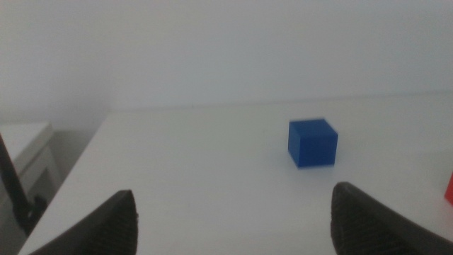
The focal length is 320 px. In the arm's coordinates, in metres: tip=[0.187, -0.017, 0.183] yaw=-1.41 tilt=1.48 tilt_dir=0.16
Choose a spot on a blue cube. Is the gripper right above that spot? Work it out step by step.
Blue cube: pixel (312, 142)
Where the gripper would land: below the picture
Gap right in the picture ≈ 0.109 m
Gap up in the picture ≈ 0.277 m
Picture right, in the arm's axes = (cos(yaw), sin(yaw)) = (cos(-1.41), sin(-1.41)) = (0.160, -0.987)
Picture up, in the arm's axes = (-sin(yaw), cos(yaw)) = (0.987, 0.160)
Move = gap right × picture right + gap up × picture up = 0.109 × (0.160, -0.987) + 0.277 × (0.987, 0.160) = (0.291, -0.063) m
Goal = tip + move = (0.187, -0.017) + (0.291, -0.063) = (0.478, -0.080) m
Distance to move = √(0.291² + (-0.063)²) = 0.298 m
Lined up (within 0.02 m)? 0.298 ≥ 0.02, so no
